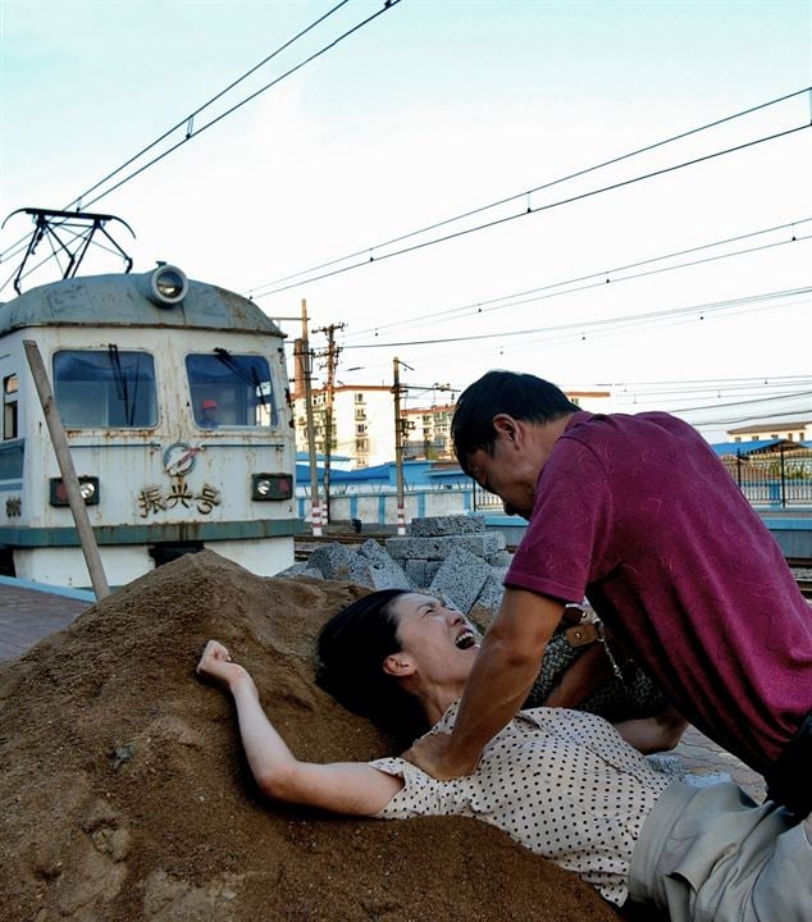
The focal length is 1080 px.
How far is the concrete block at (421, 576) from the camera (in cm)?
892.2
